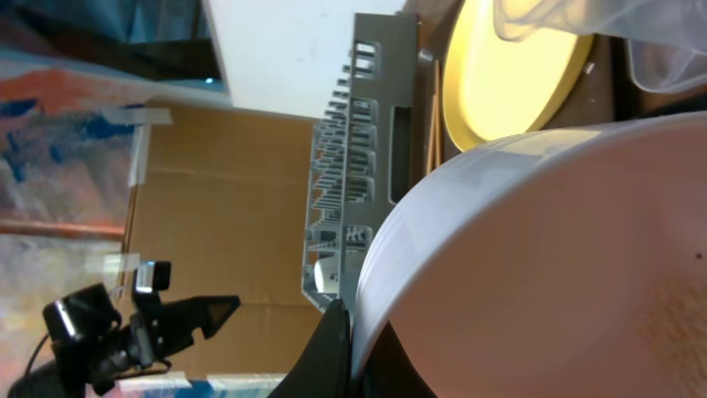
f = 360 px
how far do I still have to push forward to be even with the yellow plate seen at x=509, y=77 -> 0.249 metres
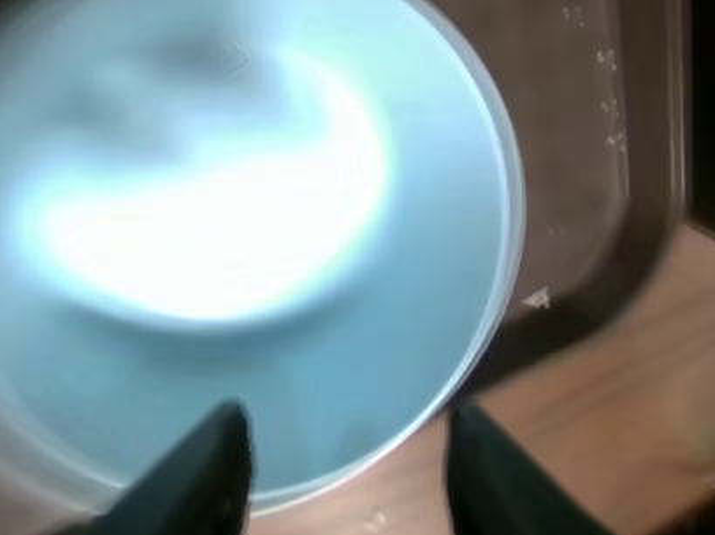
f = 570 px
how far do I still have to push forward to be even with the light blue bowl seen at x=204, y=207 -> 0.068 metres
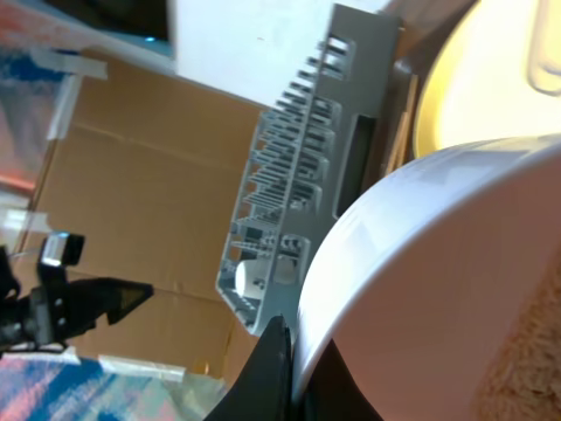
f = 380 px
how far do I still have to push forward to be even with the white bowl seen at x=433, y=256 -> 0.025 metres
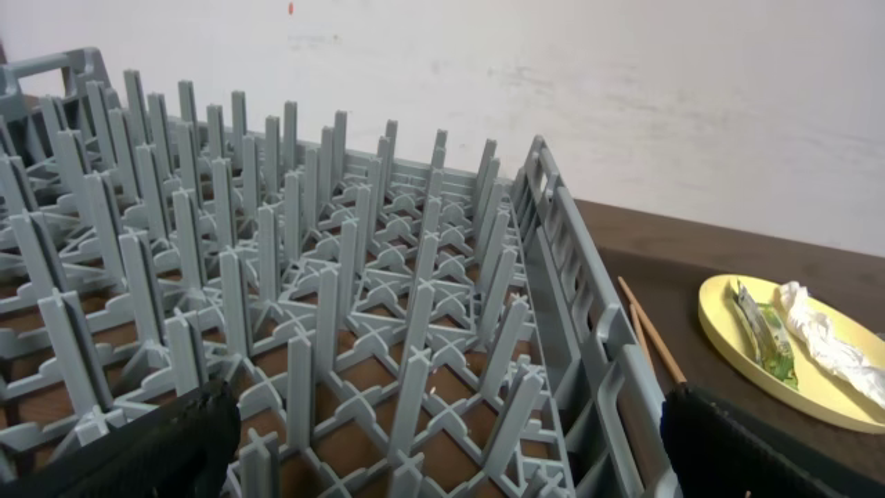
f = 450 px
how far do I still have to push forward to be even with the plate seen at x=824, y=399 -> 0.201 metres
